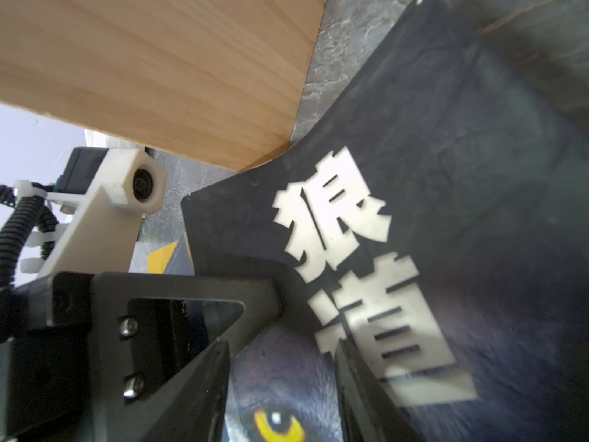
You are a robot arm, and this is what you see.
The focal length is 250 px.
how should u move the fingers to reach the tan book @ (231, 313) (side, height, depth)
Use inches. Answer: Not in this picture.
